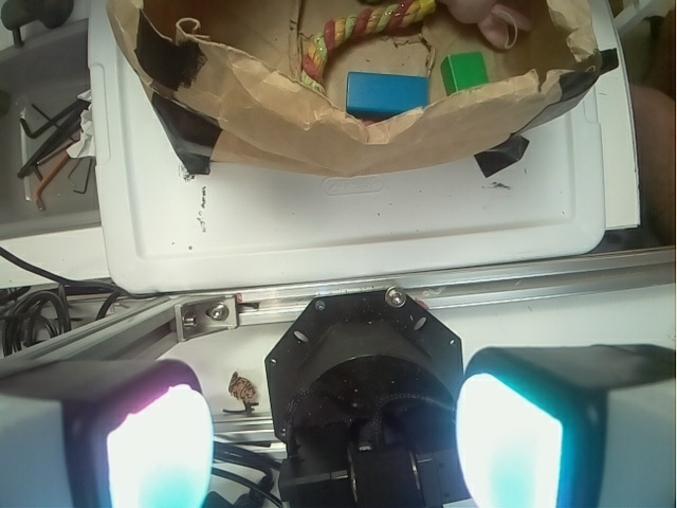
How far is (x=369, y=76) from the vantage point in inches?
9.99

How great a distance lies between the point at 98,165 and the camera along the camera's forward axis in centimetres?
28.6

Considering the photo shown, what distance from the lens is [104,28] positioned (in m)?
0.284

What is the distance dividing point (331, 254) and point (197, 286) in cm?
11.1

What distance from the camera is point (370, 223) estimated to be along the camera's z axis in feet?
0.912

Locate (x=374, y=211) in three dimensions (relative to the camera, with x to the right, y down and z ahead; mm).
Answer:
(42, -38, 278)

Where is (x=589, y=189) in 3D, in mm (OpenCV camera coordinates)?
(218, -56, 270)

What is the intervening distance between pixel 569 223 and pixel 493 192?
0.067m

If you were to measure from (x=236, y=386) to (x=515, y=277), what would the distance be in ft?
0.782

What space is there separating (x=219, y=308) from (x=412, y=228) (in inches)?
6.50

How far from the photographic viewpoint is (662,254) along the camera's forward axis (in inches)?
10.48

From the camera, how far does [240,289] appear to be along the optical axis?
0.282 m

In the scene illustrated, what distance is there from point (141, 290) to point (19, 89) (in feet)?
0.804

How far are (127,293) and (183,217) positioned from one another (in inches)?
3.18

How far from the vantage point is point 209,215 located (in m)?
0.283

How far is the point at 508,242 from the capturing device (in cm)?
27.1

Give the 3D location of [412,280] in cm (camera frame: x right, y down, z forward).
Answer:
(7.1, 1.8, 27.5)

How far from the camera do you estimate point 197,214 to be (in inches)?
11.17
